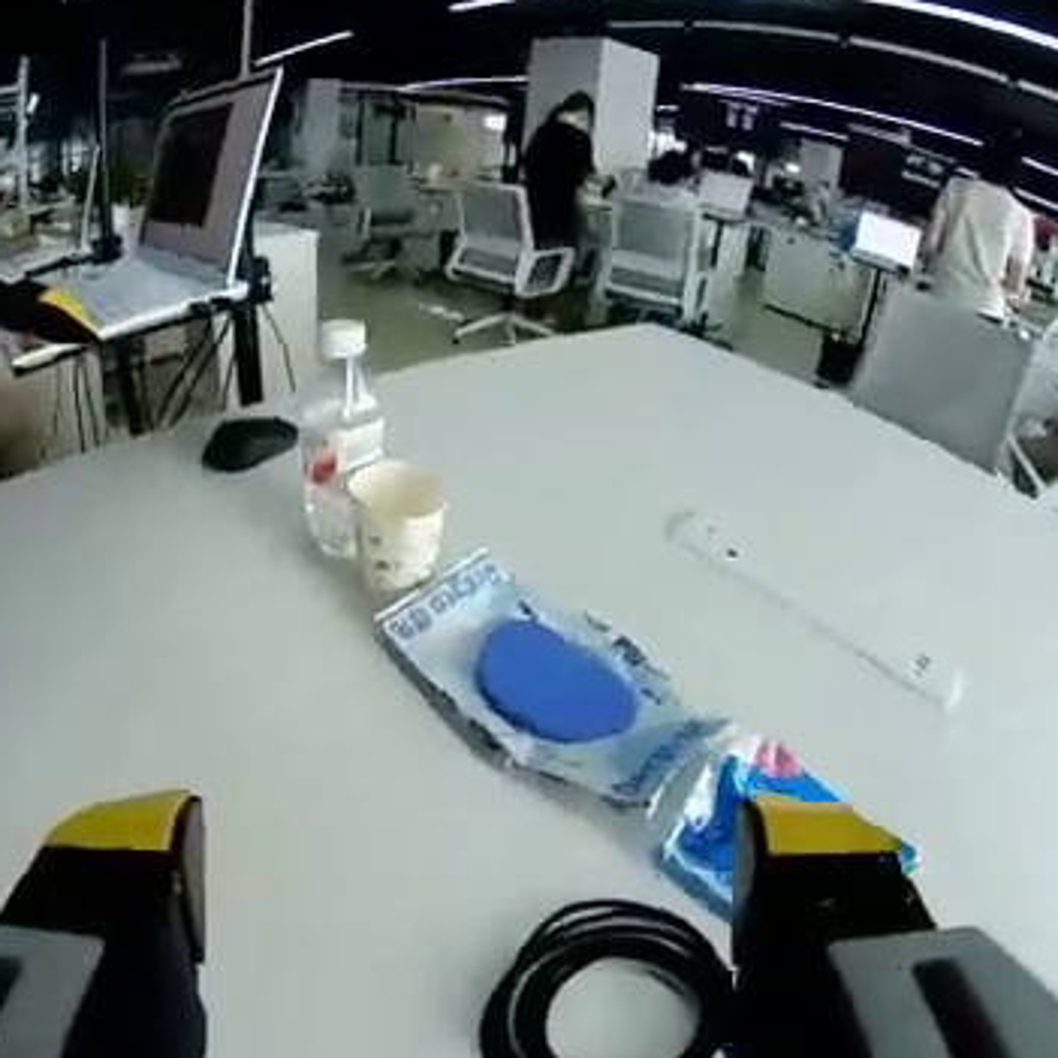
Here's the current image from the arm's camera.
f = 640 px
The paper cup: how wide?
0.058 meters
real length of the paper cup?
0.090 meters
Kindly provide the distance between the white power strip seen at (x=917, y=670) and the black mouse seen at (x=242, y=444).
0.631 meters
